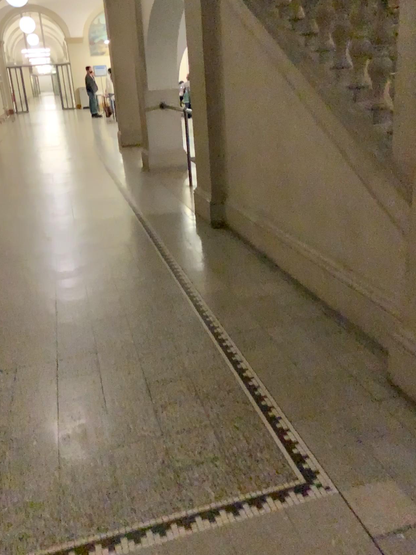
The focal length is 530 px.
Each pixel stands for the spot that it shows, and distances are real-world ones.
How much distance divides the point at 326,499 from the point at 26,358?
1756 mm

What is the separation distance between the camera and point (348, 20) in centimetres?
268

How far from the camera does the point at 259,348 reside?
2.75 m

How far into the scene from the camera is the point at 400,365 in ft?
7.46

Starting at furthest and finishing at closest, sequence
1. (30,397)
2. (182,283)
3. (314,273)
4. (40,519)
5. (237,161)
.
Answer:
1. (237,161)
2. (182,283)
3. (314,273)
4. (30,397)
5. (40,519)

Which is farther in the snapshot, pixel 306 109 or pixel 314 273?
pixel 314 273

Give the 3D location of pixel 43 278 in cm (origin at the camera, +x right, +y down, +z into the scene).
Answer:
(-124, 1, 397)

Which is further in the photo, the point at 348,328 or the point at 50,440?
the point at 348,328

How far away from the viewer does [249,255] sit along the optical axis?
13.5 feet

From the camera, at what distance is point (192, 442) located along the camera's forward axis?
2082 millimetres

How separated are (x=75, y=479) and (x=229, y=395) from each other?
746 mm

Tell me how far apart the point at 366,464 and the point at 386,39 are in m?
1.85

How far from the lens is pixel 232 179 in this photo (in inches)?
181

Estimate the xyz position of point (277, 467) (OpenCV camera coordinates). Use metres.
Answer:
(0.25, 0.69, 1.93)

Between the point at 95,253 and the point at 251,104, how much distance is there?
1.77 meters

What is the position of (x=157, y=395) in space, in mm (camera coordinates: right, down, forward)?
(-227, 532, 2397)

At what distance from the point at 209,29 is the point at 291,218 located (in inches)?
85.7

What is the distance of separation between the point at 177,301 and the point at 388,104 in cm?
171

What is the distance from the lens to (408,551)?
1.55 metres

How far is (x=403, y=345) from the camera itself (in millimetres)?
2253

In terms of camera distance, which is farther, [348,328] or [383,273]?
[348,328]

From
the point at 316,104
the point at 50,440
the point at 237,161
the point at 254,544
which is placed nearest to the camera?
the point at 254,544

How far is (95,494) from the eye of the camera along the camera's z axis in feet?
6.09
